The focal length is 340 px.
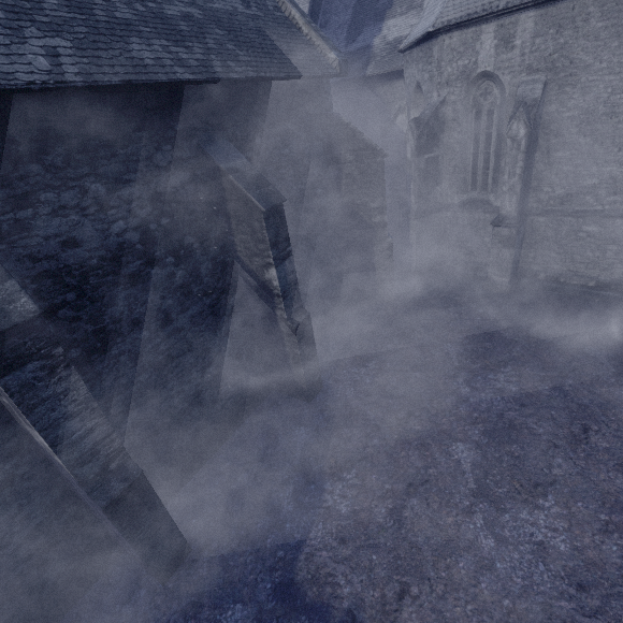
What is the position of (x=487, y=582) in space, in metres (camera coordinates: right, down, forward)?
(2.51, 3.87, 4.89)

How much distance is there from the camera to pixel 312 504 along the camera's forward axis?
633 centimetres

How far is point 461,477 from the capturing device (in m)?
6.26

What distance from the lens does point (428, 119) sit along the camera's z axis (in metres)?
11.0

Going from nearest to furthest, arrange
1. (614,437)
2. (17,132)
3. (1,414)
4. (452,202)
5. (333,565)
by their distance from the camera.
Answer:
(17,132) → (1,414) → (333,565) → (614,437) → (452,202)

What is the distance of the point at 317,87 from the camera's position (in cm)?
879

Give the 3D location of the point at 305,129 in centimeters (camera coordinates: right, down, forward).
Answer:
(-14, -460, 864)

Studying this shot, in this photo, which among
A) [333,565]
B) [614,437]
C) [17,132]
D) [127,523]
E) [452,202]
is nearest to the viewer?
[17,132]

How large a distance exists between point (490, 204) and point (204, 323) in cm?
1017

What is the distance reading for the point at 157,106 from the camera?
18.0 ft

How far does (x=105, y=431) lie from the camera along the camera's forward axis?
4.53 m

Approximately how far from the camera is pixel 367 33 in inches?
643

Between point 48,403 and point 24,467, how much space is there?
5.23 feet

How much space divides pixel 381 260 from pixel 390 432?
5807 mm

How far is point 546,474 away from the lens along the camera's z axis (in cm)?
604

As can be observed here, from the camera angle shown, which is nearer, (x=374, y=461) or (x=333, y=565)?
(x=333, y=565)

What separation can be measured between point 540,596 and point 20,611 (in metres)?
7.24

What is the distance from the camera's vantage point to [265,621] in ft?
16.4

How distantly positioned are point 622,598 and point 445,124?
1209 cm

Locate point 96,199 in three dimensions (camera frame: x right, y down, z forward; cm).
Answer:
(-307, -160, 495)

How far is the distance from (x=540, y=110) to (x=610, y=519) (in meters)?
9.81

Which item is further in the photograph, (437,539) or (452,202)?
(452,202)
